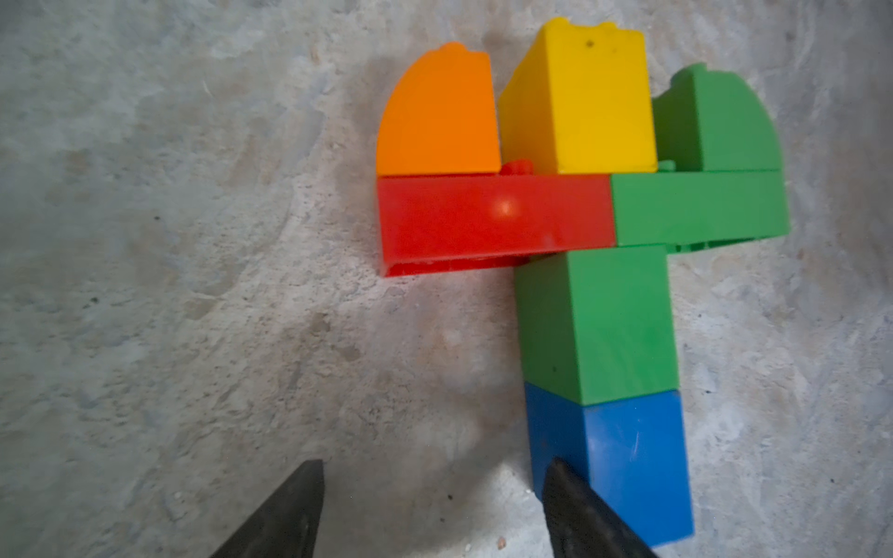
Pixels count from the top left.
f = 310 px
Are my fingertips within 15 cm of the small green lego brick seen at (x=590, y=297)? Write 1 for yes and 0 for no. 1
